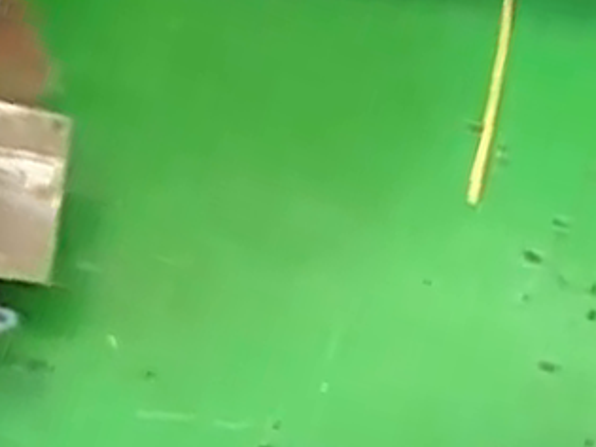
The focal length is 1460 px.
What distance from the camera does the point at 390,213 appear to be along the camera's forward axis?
11.99 inches

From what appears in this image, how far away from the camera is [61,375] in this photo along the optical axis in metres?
0.296

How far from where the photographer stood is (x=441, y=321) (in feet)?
0.973

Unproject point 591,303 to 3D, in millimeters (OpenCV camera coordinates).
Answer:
(60, 17, 296)

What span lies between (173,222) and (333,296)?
0.120 ft

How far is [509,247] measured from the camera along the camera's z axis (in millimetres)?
300

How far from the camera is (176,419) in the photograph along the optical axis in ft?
0.960

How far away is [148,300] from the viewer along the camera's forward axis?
30.0cm

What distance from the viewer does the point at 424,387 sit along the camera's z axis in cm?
29.2

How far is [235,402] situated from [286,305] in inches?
0.88

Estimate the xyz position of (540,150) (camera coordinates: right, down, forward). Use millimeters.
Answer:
(51, -15, 306)

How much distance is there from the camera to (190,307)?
11.82 inches

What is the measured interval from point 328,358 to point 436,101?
60 mm

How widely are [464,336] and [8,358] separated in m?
0.091

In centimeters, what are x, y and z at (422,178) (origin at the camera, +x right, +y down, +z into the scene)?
(2.6, -0.9, 30.6)

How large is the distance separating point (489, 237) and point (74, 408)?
0.090 meters

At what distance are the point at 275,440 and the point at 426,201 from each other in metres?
0.059

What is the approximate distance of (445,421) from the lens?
0.949ft
